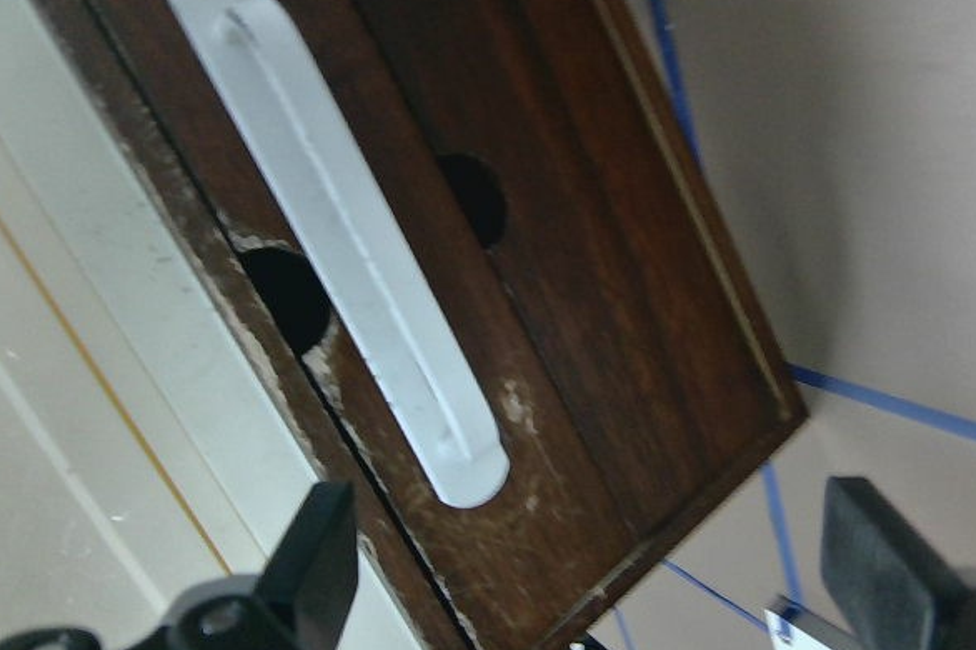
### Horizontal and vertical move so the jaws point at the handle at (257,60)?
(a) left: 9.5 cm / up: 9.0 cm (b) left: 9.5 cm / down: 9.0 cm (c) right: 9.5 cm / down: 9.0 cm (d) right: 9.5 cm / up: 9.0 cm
(a)

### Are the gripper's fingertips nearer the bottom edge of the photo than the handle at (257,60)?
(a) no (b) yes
(b)

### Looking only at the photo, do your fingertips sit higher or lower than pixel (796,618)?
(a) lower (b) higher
(b)

